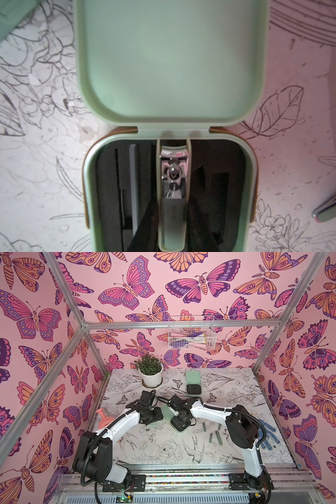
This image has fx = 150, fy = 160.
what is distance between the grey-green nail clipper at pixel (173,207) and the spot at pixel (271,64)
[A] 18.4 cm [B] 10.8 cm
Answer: [B]
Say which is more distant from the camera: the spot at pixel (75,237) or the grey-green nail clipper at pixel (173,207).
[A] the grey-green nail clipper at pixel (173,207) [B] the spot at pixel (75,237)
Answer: [B]
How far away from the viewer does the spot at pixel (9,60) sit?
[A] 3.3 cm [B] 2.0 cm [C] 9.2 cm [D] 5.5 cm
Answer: [C]
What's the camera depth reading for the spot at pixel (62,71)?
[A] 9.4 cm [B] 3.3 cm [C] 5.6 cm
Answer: [A]
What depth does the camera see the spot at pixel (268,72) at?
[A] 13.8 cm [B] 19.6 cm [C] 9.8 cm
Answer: [C]
